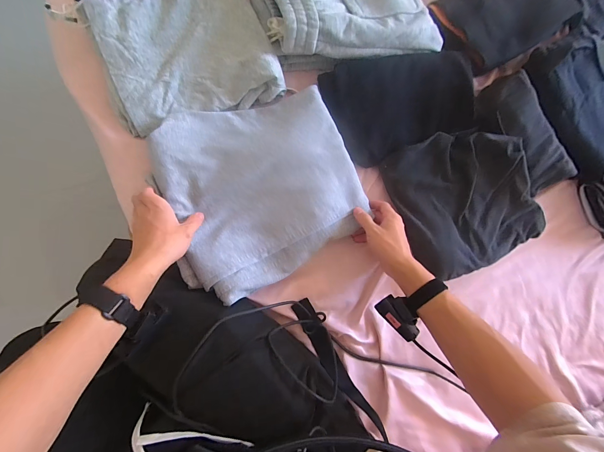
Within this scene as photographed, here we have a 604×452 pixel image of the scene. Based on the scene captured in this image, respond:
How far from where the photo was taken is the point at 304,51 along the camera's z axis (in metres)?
0.486

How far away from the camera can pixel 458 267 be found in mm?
498

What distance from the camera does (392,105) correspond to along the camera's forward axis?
0.526 metres

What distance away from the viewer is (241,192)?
0.461 meters

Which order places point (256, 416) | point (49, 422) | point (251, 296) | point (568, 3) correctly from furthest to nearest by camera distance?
1. point (568, 3)
2. point (251, 296)
3. point (256, 416)
4. point (49, 422)

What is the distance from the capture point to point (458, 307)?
372 mm

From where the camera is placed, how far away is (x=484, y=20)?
0.591 meters

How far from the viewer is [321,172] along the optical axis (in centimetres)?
47.2

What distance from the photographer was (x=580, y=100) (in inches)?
23.35

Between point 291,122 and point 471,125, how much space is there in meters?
0.351

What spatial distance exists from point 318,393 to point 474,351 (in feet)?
0.665

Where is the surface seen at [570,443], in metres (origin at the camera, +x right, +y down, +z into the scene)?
(0.244, 0.197, 0.251)

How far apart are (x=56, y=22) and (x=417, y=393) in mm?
884

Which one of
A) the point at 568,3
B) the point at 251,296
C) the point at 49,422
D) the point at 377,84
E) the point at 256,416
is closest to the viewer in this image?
the point at 49,422

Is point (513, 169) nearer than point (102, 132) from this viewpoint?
No

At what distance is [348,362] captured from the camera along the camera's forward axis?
19.44 inches

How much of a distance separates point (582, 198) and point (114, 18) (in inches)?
39.72

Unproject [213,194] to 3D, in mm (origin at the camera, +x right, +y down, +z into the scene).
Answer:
(-146, -51, 454)

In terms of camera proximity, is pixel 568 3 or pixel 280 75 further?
pixel 568 3

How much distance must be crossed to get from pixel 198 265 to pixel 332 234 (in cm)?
22.2

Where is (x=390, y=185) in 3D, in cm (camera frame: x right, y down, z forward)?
(16.8, -7.7, 52.6)

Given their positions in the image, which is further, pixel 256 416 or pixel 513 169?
pixel 513 169

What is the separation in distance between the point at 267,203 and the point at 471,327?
33.7 centimetres
